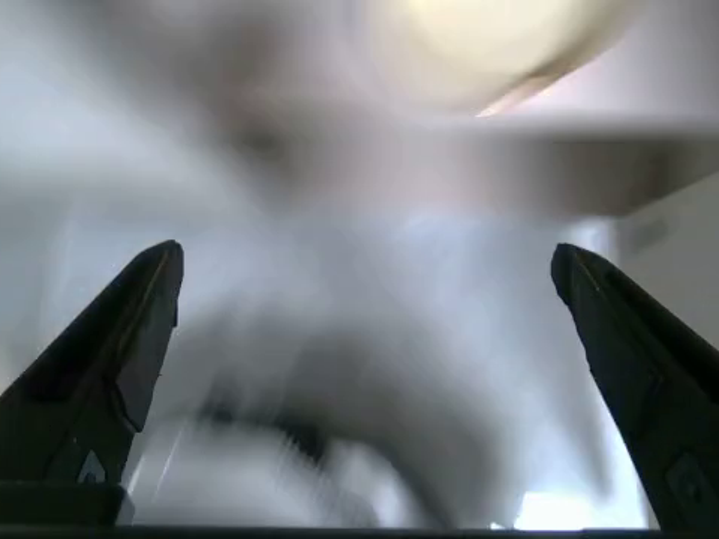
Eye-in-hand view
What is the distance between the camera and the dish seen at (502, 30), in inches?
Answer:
12.1
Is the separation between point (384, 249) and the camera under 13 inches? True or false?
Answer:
false
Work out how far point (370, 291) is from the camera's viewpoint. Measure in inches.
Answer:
28.6
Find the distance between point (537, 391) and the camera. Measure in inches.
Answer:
26.9
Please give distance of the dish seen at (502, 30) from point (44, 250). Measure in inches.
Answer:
29.7
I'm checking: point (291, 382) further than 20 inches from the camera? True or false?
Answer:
true
